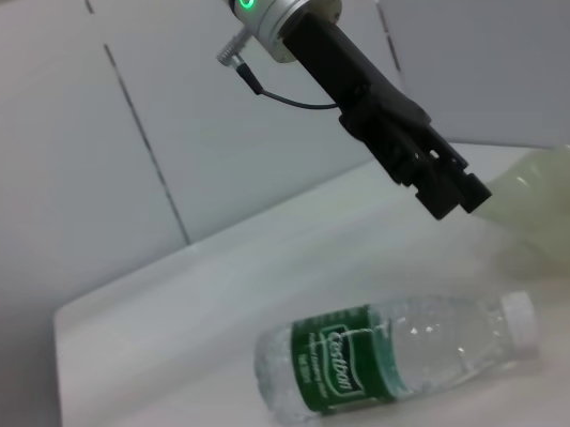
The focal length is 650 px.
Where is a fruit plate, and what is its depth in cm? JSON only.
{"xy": [557, 203], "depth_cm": 55.9}
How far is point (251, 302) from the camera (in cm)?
65.3
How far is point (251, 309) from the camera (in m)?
0.636
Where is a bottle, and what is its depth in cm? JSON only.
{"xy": [397, 356], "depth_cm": 39.9}
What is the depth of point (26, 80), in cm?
83.5
